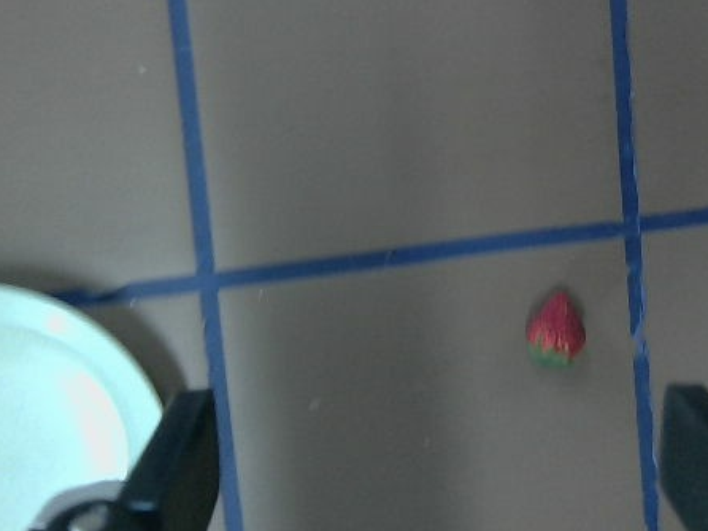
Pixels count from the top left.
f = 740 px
gap between jaw tips and the plate @ 2,399?
Answer:
32.4 centimeters
